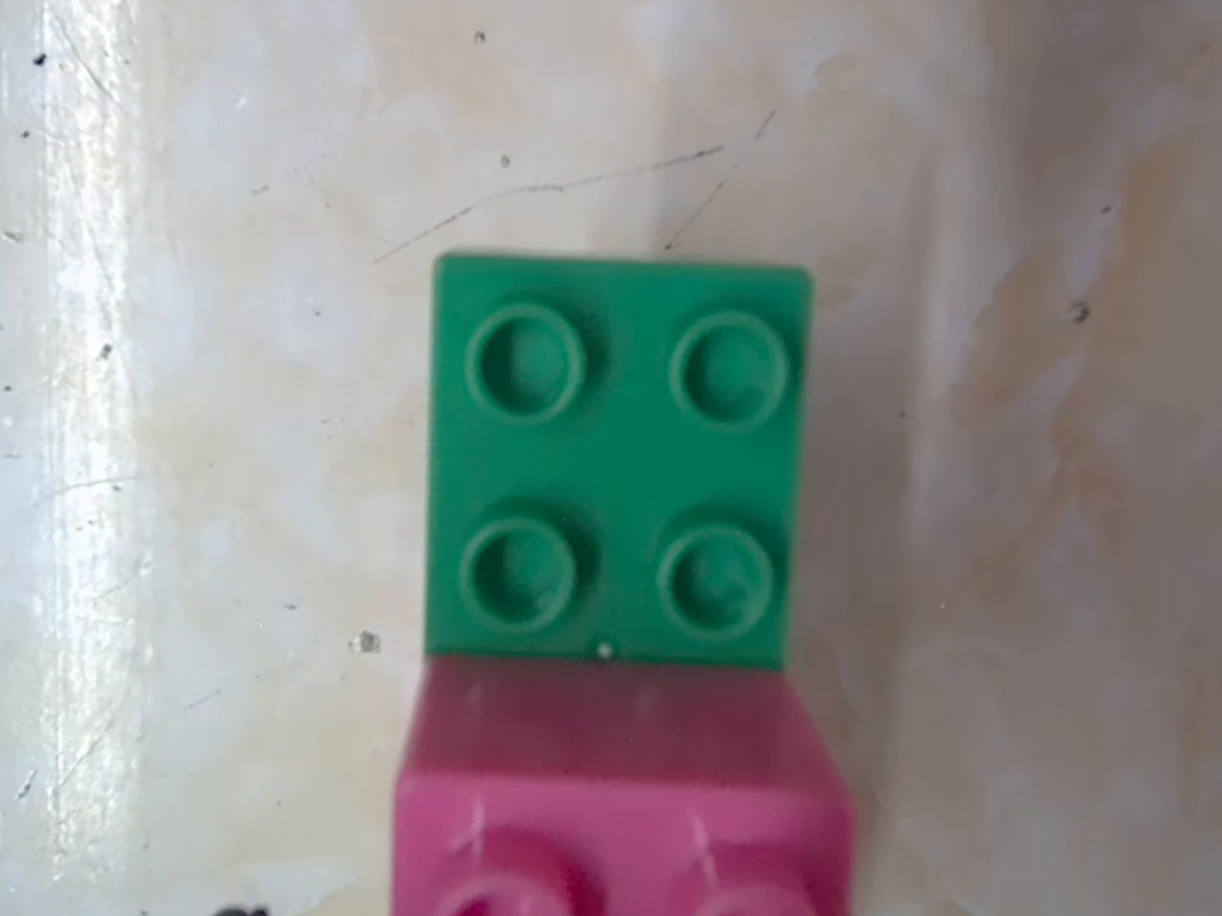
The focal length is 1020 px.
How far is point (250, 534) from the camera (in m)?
0.163
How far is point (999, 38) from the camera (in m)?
0.155
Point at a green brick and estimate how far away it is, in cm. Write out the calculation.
Pixel: (615, 378)
Edge pixels: (431, 452), (797, 468)
Span in the image = √((797 − 431)² + (468 − 452)²) = 366 px
True span ≈ 3.0 cm
Depth = focal length × true span ÷ span in the image = 1020 × 3.0 ÷ 366 = 8.4 cm
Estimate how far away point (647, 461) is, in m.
0.082
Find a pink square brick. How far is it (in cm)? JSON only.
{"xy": [626, 806], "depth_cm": 6.9}
